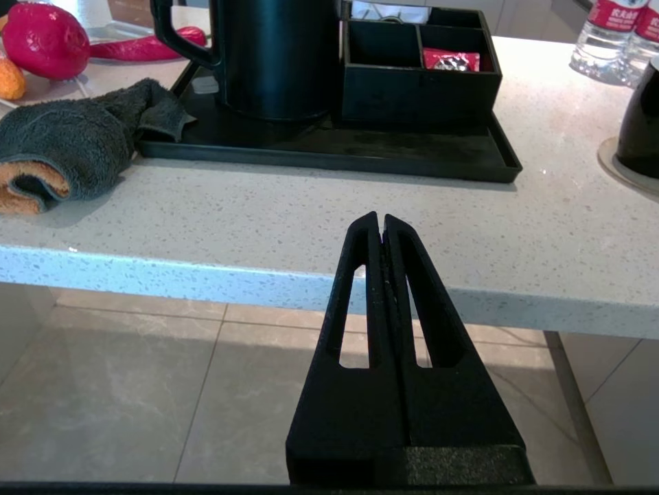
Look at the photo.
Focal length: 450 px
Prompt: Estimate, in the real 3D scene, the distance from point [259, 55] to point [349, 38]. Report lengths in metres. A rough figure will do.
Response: 0.13 metres

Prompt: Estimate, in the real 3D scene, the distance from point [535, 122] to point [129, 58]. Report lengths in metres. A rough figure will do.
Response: 0.49 metres

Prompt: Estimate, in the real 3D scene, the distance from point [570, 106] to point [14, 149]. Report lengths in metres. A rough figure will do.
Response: 0.60 metres

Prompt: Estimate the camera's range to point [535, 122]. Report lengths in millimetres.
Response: 523 millimetres

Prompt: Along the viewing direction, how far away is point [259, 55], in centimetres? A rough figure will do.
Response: 43 centimetres

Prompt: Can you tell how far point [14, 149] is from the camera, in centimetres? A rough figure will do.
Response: 33 centimetres

